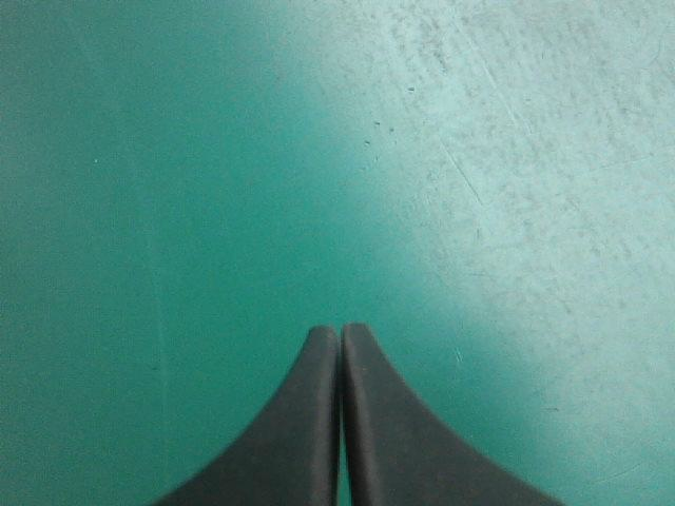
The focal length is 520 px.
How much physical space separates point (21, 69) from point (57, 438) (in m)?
0.278

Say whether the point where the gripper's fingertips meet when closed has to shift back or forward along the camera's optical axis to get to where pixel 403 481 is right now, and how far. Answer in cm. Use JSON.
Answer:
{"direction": "back", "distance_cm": 5.8}

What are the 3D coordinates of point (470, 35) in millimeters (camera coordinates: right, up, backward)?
(84, 117, -319)

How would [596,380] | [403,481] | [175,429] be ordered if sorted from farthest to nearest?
[175,429] → [596,380] → [403,481]

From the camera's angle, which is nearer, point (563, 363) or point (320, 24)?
point (563, 363)

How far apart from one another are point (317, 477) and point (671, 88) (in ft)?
0.997

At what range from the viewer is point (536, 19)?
309 mm

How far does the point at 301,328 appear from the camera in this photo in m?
0.316

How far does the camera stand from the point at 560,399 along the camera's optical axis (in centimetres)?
27.1

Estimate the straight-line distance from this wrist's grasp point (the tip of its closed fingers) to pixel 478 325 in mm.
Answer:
187

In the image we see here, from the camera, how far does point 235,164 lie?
13.69 inches

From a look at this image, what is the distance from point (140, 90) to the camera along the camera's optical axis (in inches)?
14.91

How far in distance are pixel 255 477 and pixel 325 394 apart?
2.4cm

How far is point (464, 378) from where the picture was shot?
0.286m

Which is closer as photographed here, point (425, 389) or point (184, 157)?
point (425, 389)

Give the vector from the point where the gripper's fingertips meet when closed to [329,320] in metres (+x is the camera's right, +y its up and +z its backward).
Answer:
(-0.004, -0.025, -0.192)

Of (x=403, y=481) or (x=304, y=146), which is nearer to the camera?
(x=403, y=481)

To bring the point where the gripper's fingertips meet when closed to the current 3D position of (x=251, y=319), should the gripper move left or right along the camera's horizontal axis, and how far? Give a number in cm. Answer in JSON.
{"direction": "left", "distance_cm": 5.3}

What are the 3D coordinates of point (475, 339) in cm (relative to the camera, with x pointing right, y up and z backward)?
(7.8, -6.2, -28.7)

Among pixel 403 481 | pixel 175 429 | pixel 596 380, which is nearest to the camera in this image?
pixel 403 481

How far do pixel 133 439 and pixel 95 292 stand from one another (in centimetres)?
10.0

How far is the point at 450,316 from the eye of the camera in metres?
0.293

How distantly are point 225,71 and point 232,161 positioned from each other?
0.067m

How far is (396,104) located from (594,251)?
14.1 centimetres

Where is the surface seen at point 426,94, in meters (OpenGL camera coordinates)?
(0.057, 0.081, -0.320)

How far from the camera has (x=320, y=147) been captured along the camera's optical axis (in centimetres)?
33.3

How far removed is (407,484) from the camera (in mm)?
61
